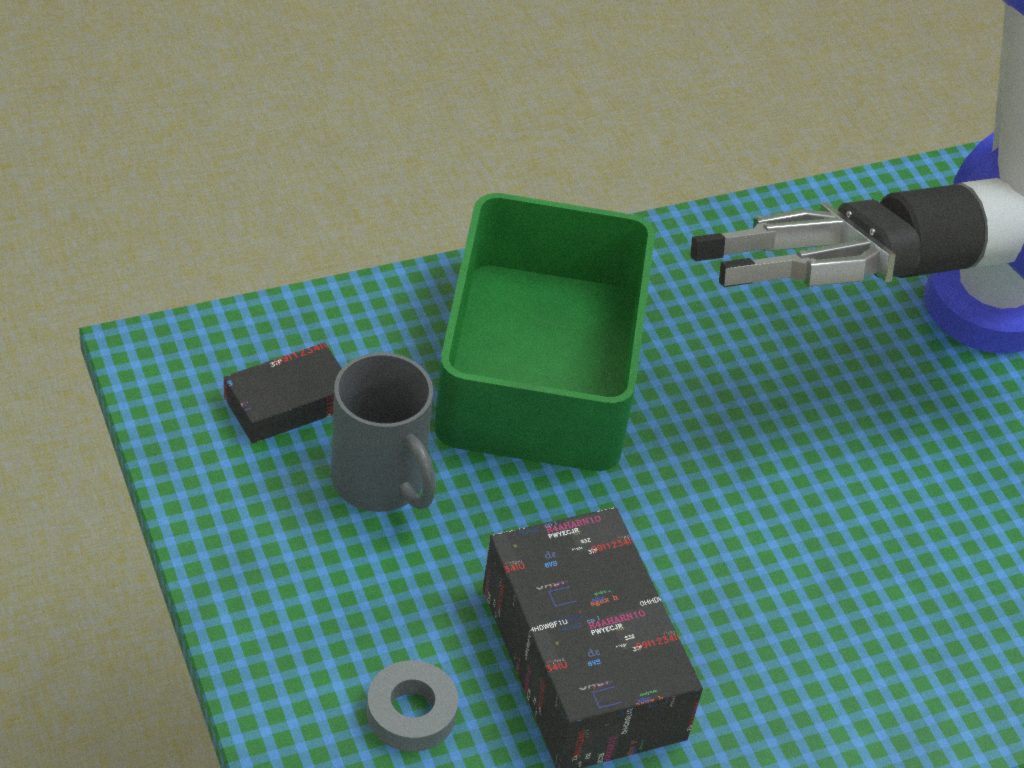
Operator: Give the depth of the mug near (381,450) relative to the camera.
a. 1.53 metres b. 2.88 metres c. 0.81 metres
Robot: a. 1.53 metres
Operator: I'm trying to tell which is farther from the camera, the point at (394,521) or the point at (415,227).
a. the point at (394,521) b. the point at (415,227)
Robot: b. the point at (415,227)
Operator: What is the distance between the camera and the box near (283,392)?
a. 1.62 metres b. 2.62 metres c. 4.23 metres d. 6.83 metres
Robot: a. 1.62 metres
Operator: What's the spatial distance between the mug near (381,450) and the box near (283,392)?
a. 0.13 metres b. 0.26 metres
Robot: a. 0.13 metres
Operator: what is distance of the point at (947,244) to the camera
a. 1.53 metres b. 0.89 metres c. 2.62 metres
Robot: a. 1.53 metres
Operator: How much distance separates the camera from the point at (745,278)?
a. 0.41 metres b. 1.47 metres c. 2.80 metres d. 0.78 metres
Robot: b. 1.47 metres
